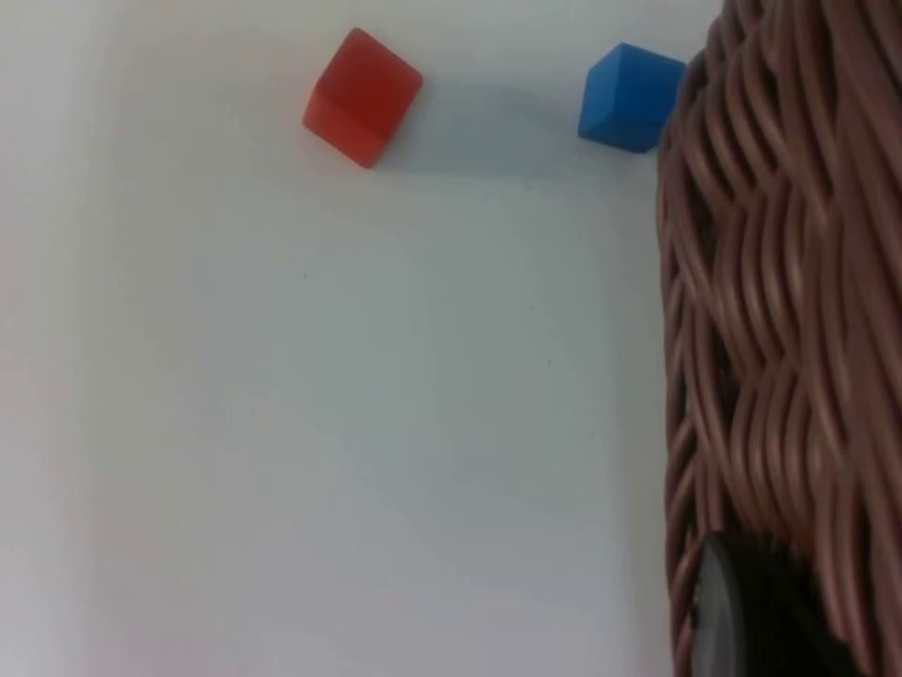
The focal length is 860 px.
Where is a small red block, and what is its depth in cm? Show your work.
Pixel: (362, 96)
Opposite edges: (331, 145), (393, 52)
Size in pixels = sqrt((393 - 331)**2 + (145 - 52)**2) = 112 px
True size ~ 3.9 cm
Depth = focal length * true size / size in pixels = 860 * 3.9 / 112 = 29.9 cm
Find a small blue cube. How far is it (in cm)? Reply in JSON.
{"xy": [630, 96], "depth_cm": 32.7}
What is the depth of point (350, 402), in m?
0.305
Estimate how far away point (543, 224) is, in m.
0.341
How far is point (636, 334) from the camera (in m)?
0.348
